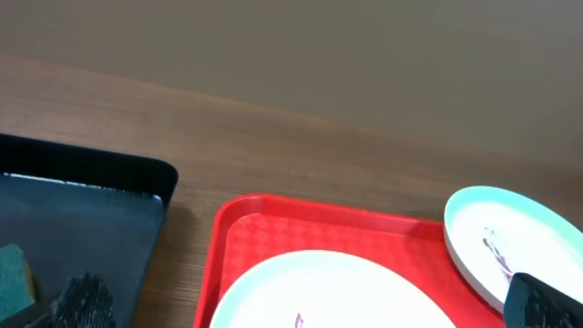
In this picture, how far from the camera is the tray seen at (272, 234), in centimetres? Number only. 37.1
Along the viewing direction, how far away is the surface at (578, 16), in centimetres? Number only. 55.2
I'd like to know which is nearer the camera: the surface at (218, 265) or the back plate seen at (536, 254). surface at (218, 265)
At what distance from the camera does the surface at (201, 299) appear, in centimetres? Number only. 27.9
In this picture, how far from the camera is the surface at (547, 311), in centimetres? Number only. 7.4
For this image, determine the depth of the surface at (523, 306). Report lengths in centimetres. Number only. 8.2
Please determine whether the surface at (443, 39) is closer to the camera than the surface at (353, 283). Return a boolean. false
